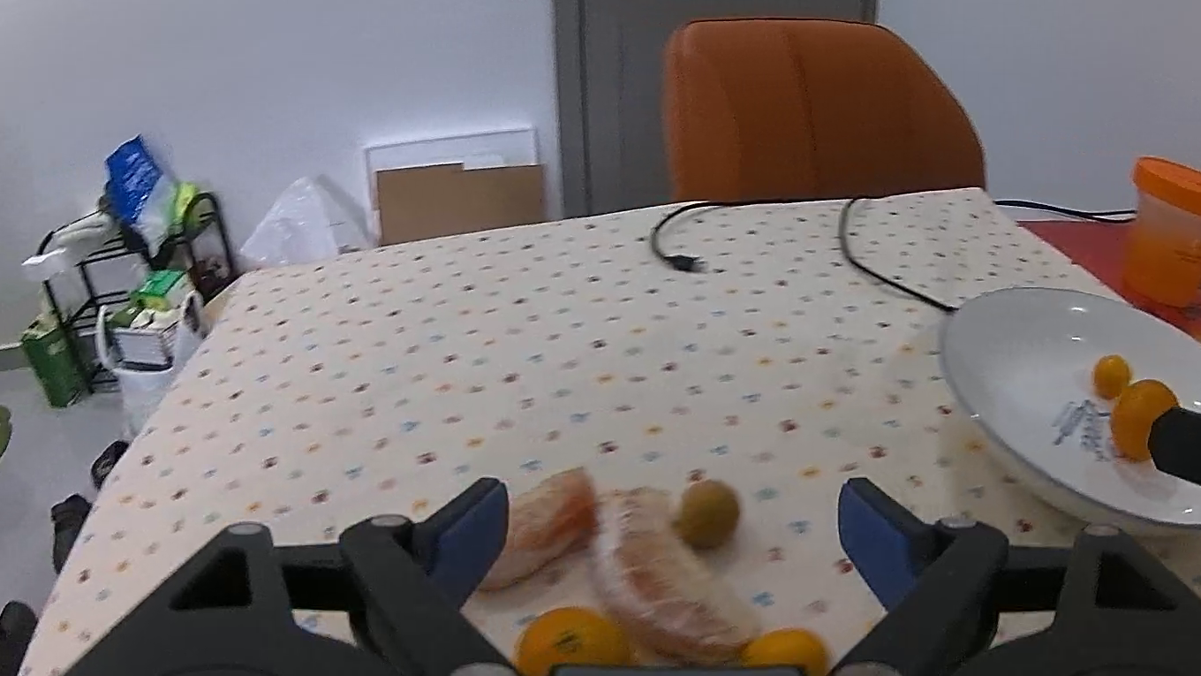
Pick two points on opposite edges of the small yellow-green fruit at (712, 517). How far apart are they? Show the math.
Physical size: about 2.5 cm
Opposite edges: (678, 506), (737, 525)
Apparent size = sqrt((737 - 678)^2 + (525 - 506)^2) = 62 px
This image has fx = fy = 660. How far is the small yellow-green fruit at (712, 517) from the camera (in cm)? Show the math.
Depth = focal length * physical size / apparent size = 660 * 2.5 / 62 = 26.6 cm
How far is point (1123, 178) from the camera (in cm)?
93.3
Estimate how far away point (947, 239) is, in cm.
52.3
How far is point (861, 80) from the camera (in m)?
0.75
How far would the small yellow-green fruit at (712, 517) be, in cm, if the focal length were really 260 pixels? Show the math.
Depth = focal length * physical size / apparent size = 260 * 2.5 / 62 = 10.5 cm
